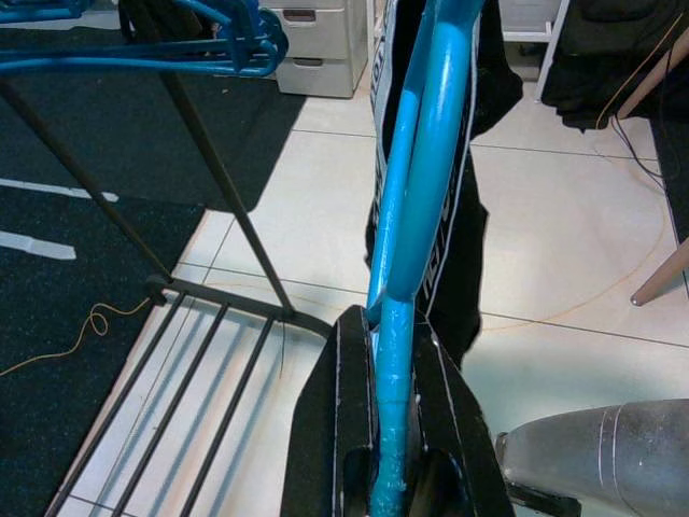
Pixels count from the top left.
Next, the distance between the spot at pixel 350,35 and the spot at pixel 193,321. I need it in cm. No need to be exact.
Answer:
96 cm
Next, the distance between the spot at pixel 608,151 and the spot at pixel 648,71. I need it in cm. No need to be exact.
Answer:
23 cm
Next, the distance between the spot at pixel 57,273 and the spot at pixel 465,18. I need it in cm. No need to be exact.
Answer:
140 cm
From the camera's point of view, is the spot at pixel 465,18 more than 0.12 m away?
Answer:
no
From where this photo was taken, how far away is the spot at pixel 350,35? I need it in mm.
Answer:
1339 mm
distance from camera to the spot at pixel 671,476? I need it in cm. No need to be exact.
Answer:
29 cm
